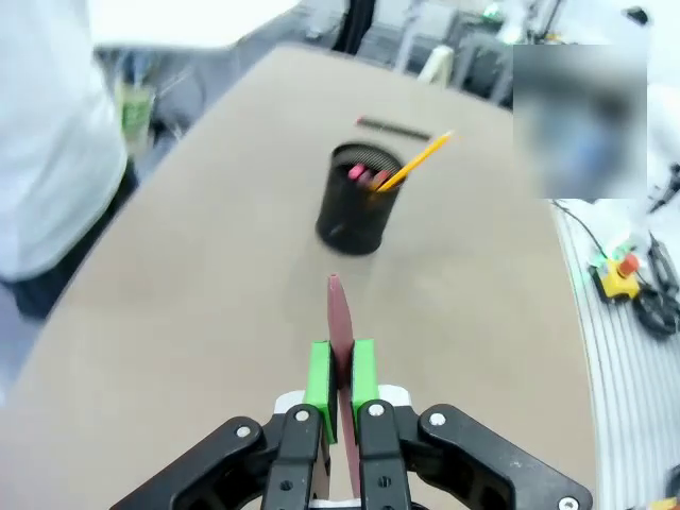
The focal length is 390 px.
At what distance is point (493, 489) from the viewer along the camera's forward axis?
0.257 feet

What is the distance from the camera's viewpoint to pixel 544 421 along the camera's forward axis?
34.5cm

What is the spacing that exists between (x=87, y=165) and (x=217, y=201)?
0.798 feet

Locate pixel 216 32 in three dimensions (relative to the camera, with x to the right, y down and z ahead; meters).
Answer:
(-0.326, -0.592, 0.839)

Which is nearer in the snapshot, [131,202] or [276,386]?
[276,386]

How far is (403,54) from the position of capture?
221.6cm

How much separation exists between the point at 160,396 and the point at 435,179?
18.62 inches

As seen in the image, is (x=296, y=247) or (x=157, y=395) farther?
(x=296, y=247)

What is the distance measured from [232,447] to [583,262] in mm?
850

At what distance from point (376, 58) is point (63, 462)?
3731 millimetres

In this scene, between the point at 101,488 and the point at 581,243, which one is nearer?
the point at 101,488

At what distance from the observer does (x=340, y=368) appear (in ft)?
0.460

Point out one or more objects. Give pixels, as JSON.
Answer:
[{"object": "yellow pencil", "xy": [413, 162]}, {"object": "black mesh pen holder", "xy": [360, 199]}]

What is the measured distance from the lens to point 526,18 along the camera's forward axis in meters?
1.858

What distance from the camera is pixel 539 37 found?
7.561ft

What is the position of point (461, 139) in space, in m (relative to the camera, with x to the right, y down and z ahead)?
(0.221, -0.225, 0.667)

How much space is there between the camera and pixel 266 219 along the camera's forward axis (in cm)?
45.4

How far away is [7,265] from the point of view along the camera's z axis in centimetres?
43.1
